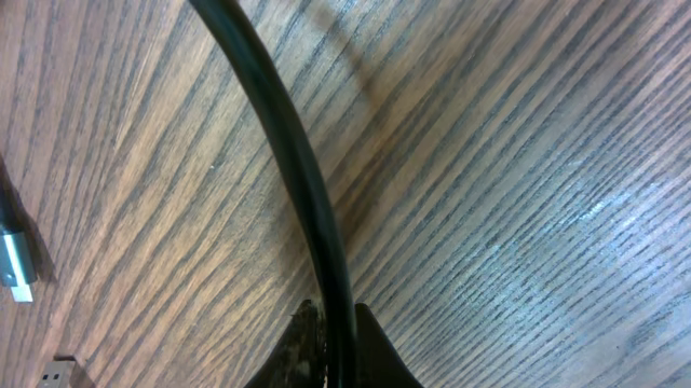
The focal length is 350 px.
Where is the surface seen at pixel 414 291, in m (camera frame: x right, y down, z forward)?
(0.024, 0.033, 0.115)

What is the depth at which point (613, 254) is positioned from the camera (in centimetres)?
10.0

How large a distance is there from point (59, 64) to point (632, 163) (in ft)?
0.551

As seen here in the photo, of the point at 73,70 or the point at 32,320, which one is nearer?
the point at 73,70

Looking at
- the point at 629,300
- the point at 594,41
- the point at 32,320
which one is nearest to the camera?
the point at 594,41

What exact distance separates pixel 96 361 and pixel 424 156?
0.551ft

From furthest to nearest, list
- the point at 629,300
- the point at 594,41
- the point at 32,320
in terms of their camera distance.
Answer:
the point at 32,320, the point at 629,300, the point at 594,41

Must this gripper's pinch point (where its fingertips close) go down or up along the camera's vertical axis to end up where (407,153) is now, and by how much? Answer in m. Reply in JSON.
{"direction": "up", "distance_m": 0.046}

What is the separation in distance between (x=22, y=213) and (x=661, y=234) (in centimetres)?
21.3

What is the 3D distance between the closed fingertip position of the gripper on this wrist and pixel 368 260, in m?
0.024

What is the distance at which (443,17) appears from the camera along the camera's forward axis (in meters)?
0.086

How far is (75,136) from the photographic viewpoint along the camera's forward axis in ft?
0.381

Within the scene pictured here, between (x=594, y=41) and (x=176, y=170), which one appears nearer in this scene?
(x=594, y=41)

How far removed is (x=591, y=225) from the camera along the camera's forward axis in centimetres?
9.8

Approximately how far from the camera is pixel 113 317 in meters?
0.143

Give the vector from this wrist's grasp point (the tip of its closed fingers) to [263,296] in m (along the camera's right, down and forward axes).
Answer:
(-0.028, 0.003, 0.031)

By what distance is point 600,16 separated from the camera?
8.1 centimetres

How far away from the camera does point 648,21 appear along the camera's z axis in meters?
0.080

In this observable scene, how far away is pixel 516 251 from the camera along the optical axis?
10.4 cm

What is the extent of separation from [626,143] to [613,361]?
0.237ft

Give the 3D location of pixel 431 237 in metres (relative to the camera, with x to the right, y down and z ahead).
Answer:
(0.027, 0.014, 0.107)

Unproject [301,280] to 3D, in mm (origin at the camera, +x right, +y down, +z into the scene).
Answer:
(-14, 31, 121)

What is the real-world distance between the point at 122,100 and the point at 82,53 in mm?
17

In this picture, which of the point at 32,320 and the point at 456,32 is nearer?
the point at 456,32

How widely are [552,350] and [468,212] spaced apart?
57mm

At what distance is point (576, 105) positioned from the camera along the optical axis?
0.290ft

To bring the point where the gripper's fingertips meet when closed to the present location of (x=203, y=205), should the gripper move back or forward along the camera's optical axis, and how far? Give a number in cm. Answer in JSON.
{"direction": "forward", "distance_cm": 2.2}
